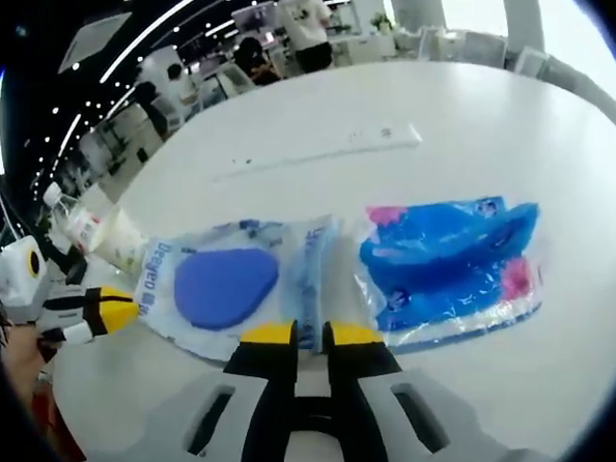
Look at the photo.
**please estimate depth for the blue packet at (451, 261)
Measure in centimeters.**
10.7 centimeters

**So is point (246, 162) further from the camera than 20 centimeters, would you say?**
yes

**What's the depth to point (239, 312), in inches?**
5.6 inches

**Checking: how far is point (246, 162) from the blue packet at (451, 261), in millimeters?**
288 millimeters

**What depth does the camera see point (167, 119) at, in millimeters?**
2078 millimeters

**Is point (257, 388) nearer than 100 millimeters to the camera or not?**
yes

